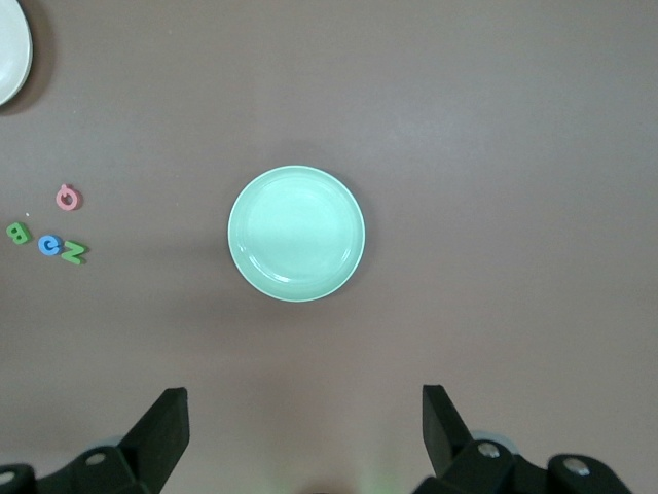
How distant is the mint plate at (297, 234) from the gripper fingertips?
~44.1 cm
